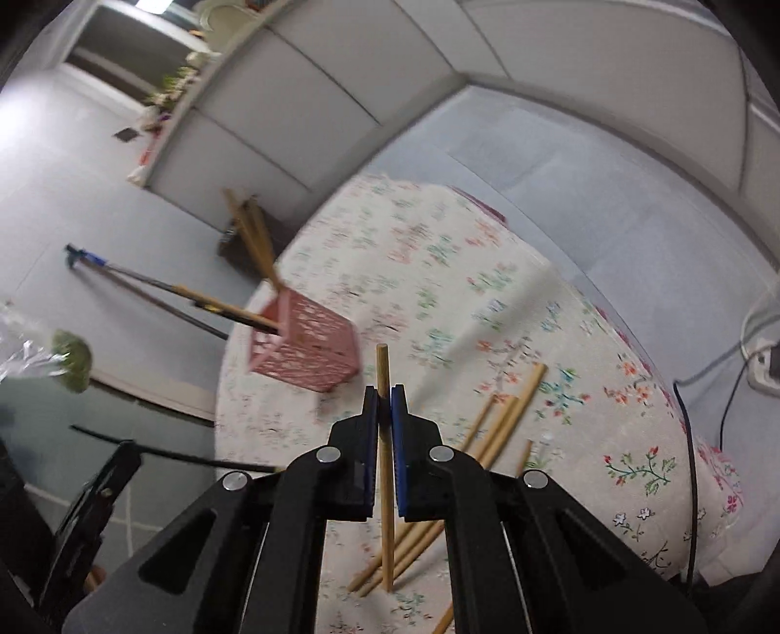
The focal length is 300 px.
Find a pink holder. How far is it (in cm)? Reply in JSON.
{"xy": [312, 353], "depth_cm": 27.8}
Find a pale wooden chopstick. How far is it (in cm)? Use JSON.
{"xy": [404, 527], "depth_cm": 20.9}
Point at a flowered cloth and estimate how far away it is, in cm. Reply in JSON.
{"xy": [429, 276], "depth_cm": 30.8}
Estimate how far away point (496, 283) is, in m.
0.238
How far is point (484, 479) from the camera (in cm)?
6.7
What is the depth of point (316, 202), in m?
1.213
